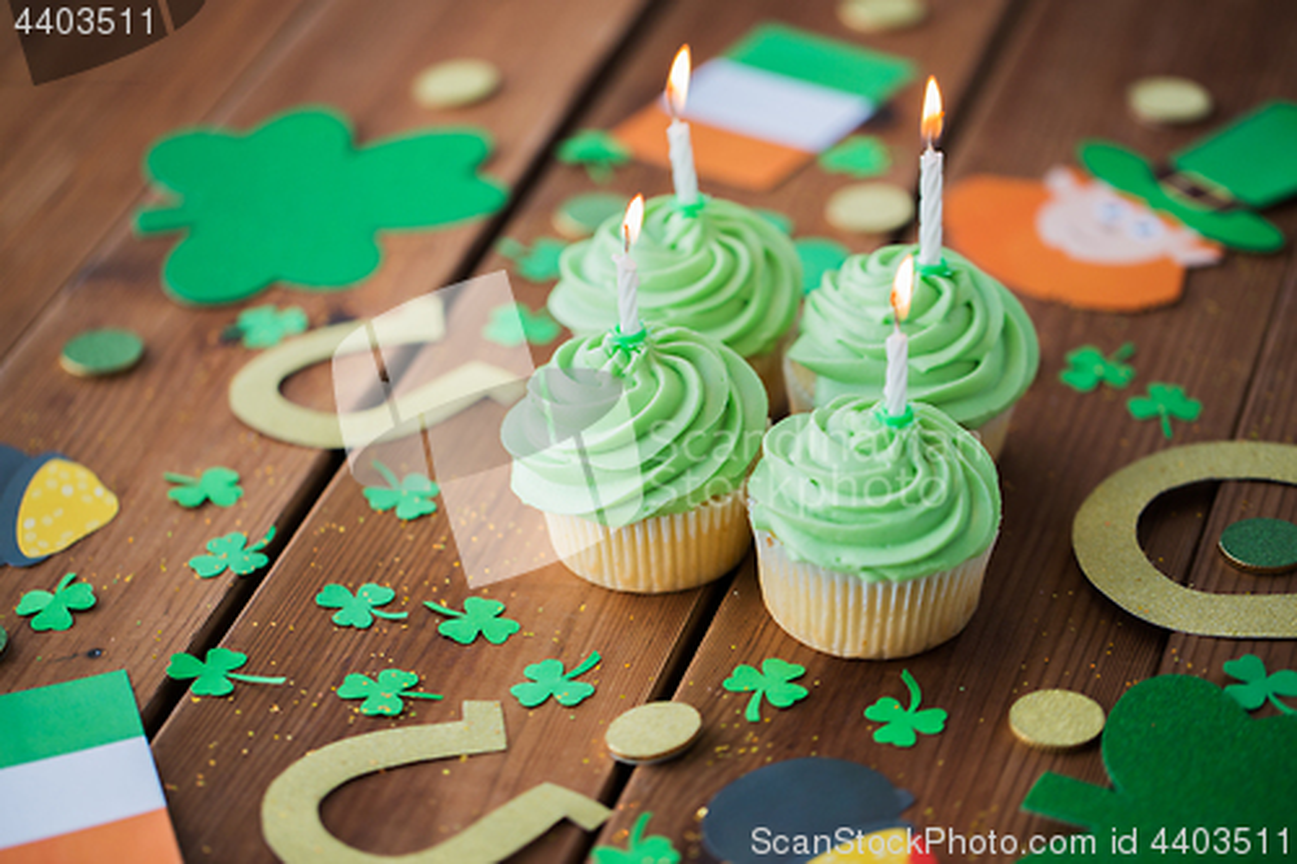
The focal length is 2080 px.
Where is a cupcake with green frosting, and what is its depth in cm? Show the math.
Pixel: (642, 457)
Edges: (616, 330), (662, 590)
Apparent size = sqrt((662 - 616)**2 + (590 - 330)**2) = 264 px
True size ~ 6.9 cm
Depth = focal length * true size / apparent size = 2080 * 6.9 / 264 = 54.4 cm
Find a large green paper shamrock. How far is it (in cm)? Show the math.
Pixel: (304, 201)
Edges: (138, 227), (499, 185)
Apparent size = sqrt((499 - 138)**2 + (227 - 185)**2) = 363 px
True size ~ 12.3 cm
Depth = focal length * true size / apparent size = 2080 * 12.3 / 363 = 70.5 cm
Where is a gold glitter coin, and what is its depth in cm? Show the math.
Pixel: (652, 732)
Edges: (608, 745), (701, 720)
Apparent size = sqrt((701 - 608)**2 + (745 - 720)**2) = 96 px
True size ~ 2.4 cm
Depth = focal length * true size / apparent size = 2080 * 2.4 / 96 = 52.0 cm
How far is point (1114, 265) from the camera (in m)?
0.666
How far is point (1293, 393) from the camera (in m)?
0.613
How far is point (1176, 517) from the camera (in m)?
0.577
